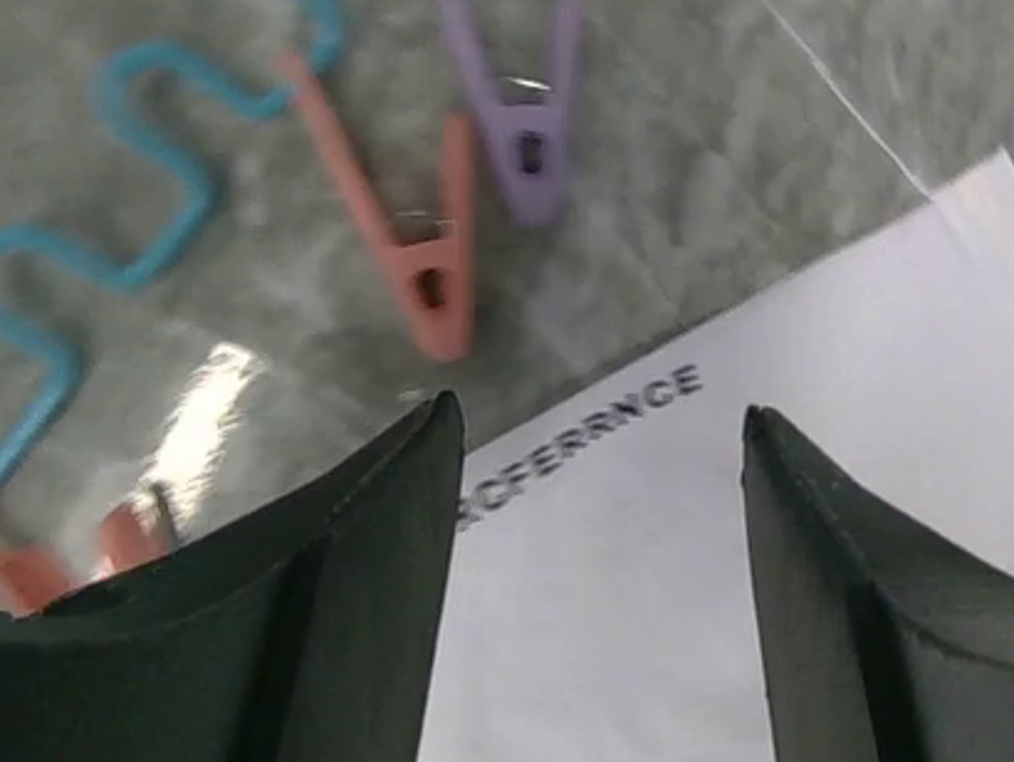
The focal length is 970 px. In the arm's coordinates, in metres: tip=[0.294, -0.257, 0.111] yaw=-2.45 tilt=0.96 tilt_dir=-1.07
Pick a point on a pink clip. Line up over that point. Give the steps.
Pink clip: at (409, 241)
Spot straight below the gripper: (517, 401)
Gap right in the image ~ -0.028 m
Gap up in the image ~ 0.039 m
Image right, in the arm's axes = (cos(yaw), sin(yaw)) = (cos(-2.45), sin(-2.45)) = (-0.770, -0.638)
Image up, in the arm's axes = (-sin(yaw), cos(yaw)) = (0.638, -0.770)
Move = gap right * image right + gap up * image up = -0.028 * (-0.770, -0.638) + 0.039 * (0.638, -0.770) = (0.046, -0.012) m
Goal = tip + move = (0.294, -0.257) + (0.046, -0.012) = (0.340, -0.269) m
Distance to move = sqrt(0.046**2 + (-0.012)**2) = 0.048 m
Lined up before moving (within 0.02 m)? 0.048 >= 0.02, so no
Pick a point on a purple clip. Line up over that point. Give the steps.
Purple clip: at (523, 119)
Spot straight below the gripper: (517, 401)
Gap right in the image ~ -0.003 m
Gap up in the image ~ 0.067 m
Image right, in the arm's axes = (cos(yaw), sin(yaw)) = (cos(-2.45), sin(-2.45)) = (-0.770, -0.638)
Image up, in the arm's axes = (-sin(yaw), cos(yaw)) = (0.638, -0.770)
Move = gap right * image right + gap up * image up = -0.003 * (-0.770, -0.638) + 0.067 * (0.638, -0.770) = (0.045, -0.050) m
Goal = tip + move = (0.294, -0.257) + (0.045, -0.050) = (0.339, -0.307) m
Distance to move = sqrt(0.045**2 + (-0.050)**2) = 0.067 m
Lined up before moving (within 0.02 m)? 0.067 >= 0.02, so no
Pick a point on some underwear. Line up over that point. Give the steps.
Underwear: at (668, 651)
Spot straight below the gripper: (517, 401)
Gap right in the image ~ 0.041 m
Gap up in the image ~ -0.065 m
Image right, in the arm's axes = (cos(yaw), sin(yaw)) = (cos(-2.45), sin(-2.45)) = (-0.770, -0.638)
Image up, in the arm's axes = (-sin(yaw), cos(yaw)) = (0.638, -0.770)
Move = gap right * image right + gap up * image up = 0.041 * (-0.770, -0.638) + (-0.065) * (0.638, -0.770) = (-0.073, 0.024) m
Goal = tip + move = (0.294, -0.257) + (-0.073, 0.024) = (0.221, -0.233) m
Distance to move = sqrt((-0.073)**2 + 0.024**2) = 0.077 m
Lined up before moving (within 0.02 m)? 0.077 >= 0.02, so no
